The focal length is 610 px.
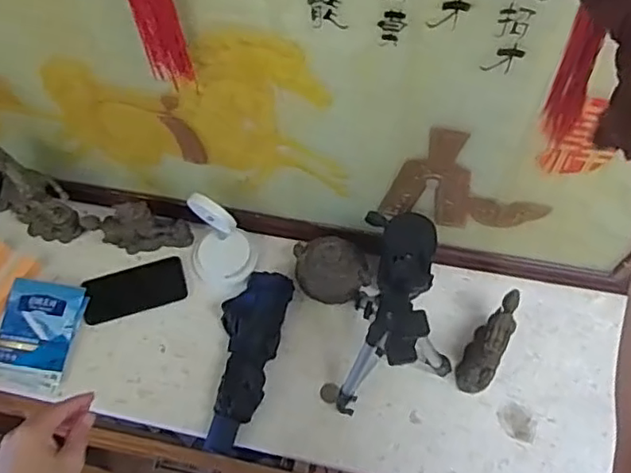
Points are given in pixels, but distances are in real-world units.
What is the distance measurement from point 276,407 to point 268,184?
12.59 inches

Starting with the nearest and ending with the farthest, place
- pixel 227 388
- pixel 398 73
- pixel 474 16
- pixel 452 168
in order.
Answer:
pixel 474 16, pixel 398 73, pixel 452 168, pixel 227 388

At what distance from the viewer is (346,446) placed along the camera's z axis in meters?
0.85

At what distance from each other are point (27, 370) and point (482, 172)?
0.69m

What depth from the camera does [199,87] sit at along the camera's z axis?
27.50 inches

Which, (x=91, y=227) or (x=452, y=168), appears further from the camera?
(x=91, y=227)

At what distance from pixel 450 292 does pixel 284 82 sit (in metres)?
0.43

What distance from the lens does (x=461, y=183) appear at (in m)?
0.77

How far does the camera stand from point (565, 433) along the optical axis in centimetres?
83.8

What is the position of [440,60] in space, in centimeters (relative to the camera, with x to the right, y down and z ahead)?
(12.1, -17.0, 59.8)

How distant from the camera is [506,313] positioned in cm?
85.8

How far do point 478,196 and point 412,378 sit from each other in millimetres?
275

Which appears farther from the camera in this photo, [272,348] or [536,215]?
[272,348]

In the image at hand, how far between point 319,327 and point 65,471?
452 millimetres

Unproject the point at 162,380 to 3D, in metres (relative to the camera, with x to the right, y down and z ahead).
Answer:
(-0.224, 0.210, 0.894)

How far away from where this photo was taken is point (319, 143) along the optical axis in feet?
2.58

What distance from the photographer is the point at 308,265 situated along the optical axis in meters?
0.93

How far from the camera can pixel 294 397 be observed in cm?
87.6

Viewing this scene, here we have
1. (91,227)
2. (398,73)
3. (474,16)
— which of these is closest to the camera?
(474,16)

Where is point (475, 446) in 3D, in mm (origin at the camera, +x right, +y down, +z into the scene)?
(220, 288, 842)

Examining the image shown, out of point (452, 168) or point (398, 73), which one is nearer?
point (398, 73)

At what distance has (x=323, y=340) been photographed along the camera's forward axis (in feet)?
3.00

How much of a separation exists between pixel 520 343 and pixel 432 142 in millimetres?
360
